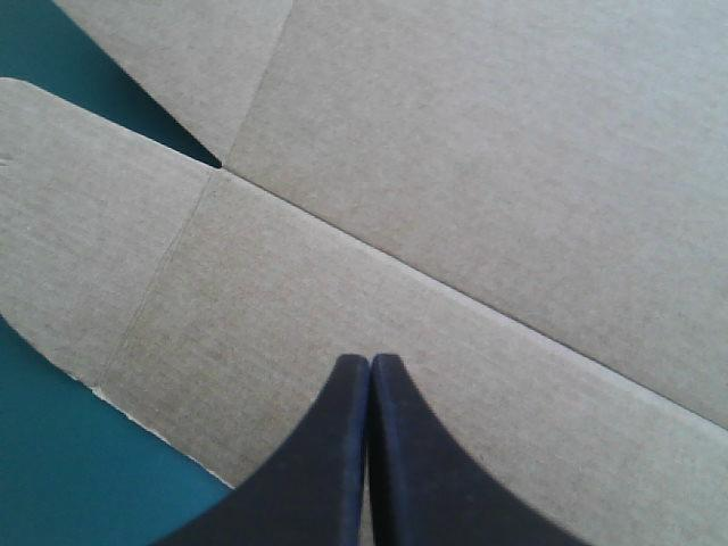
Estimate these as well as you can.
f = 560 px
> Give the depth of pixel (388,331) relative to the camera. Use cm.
21.7 centimetres
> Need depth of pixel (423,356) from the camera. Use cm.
21.4 centimetres
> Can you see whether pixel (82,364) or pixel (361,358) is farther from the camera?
Pixel (82,364)
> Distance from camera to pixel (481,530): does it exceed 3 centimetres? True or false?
True
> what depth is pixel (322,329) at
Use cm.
21.8 centimetres
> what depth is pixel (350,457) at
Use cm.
7.9 centimetres
